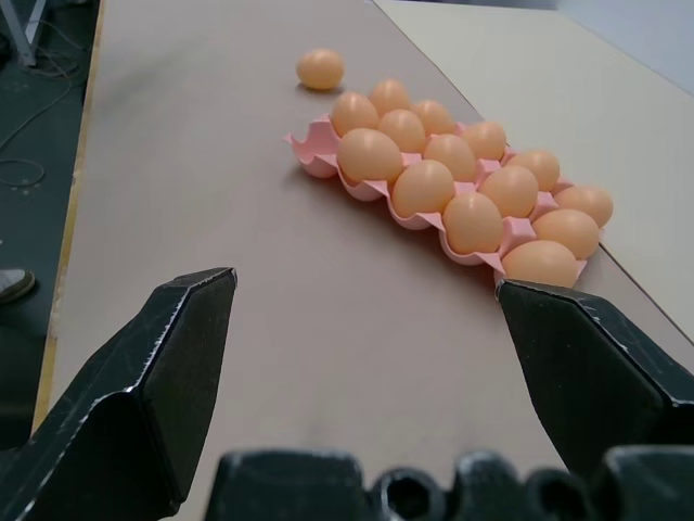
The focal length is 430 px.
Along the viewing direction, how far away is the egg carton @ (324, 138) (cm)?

roughly 34.7 centimeters

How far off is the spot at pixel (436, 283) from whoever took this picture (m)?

roughly 0.285 meters

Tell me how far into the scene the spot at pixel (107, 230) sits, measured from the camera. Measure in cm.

roughly 27.0 centimeters

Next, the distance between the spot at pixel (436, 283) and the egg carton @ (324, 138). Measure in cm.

roughly 15.1 centimeters

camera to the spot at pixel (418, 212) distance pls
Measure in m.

roughly 0.286 meters

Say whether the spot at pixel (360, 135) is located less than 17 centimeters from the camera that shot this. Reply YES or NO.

NO

